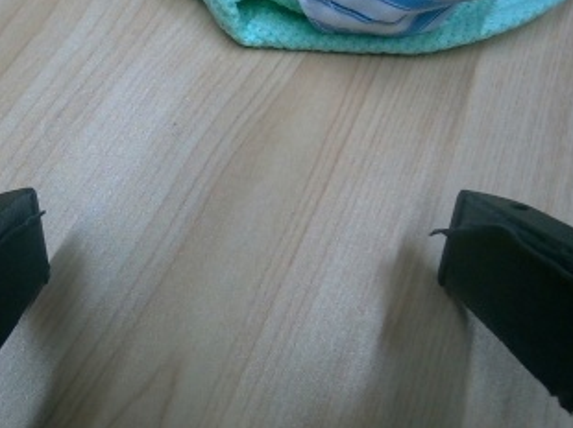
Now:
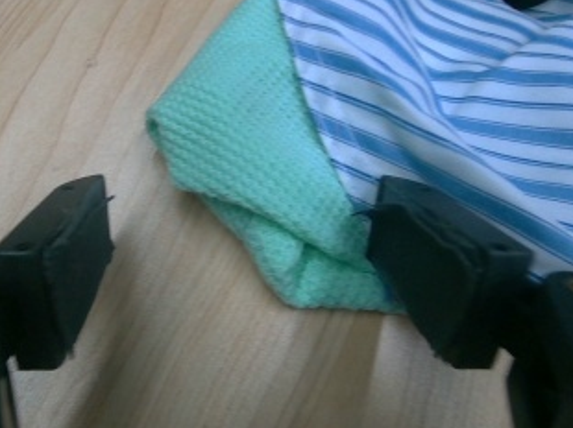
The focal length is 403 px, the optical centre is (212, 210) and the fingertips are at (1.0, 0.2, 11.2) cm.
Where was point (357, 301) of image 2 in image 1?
[294, 39]
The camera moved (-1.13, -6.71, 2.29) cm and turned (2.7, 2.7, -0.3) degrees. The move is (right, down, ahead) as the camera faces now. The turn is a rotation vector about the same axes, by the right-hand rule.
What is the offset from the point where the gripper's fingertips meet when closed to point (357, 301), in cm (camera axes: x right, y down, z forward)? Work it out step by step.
Same point in image 1: (294, 39)
Lens distortion: small
Corrected for the turn = (294, 39) rotated by (-2.7, -2.7, 0.3) degrees = (274, 63)
Shift in y = 63 − 301 = -238 px
Pixels from centre = 63 − 210 = -147 px
Depth = (focal length × move down − pixels from centre × move ahead) / shift = (403 × (-6.71) − (-147) × 2.29) / (-238) = (-2704.13 − (-336.63)) / (-238) = -2367.5 / (-238) = 9.9 cm
Right of the camera = (x − centre x) × depth / focal length = (357 − 212) × 9.9 / 403 = 3.6 cm
Down from the camera = (y − centre y) × depth / focal length = (301 − 210) × 9.9 / 403 = 2.2 cm
Offset = (right, down, depth) − fingertips = (3.6, 2.2, 9.9) − (1.0, 0.2, 11.2) = (2.6, 2.0, -1.3) cm
Would the fingertips close on that exact spot? maybe
